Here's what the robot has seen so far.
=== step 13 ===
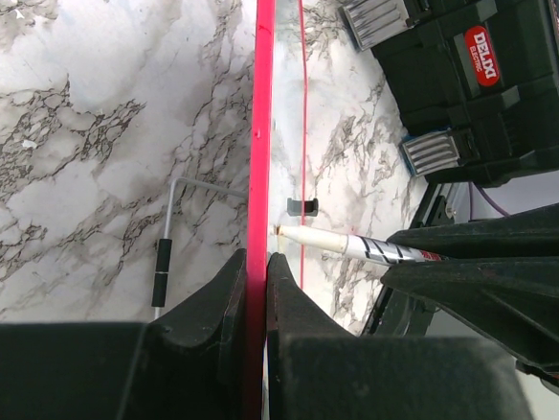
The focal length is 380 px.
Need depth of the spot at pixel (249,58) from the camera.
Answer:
Somewhere near 38.8 centimeters.
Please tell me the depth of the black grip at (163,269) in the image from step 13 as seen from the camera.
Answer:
It's roughly 29.7 centimeters from the lens.
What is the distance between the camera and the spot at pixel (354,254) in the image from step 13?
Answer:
Around 15.8 centimeters.
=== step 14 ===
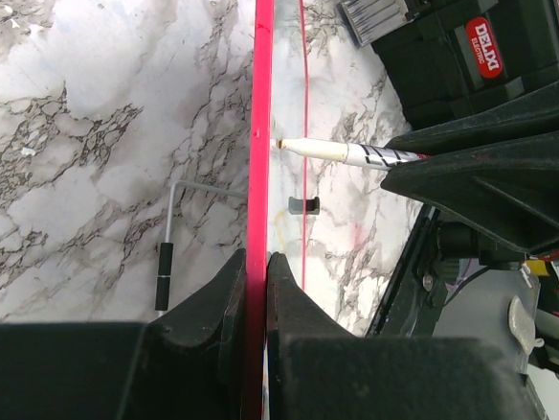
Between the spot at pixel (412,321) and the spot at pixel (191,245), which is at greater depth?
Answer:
The spot at pixel (412,321), by depth.
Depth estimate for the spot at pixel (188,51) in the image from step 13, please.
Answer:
Somewhere near 33.5 centimeters.
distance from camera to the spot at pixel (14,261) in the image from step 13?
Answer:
About 23.2 centimeters from the camera.
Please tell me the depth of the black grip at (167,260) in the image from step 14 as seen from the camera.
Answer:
Somewhere near 30.0 centimeters.
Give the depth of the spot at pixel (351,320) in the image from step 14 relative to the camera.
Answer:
It's roughly 46.9 centimeters from the lens.
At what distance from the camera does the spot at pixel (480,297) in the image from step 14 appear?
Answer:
About 75.0 centimeters from the camera.
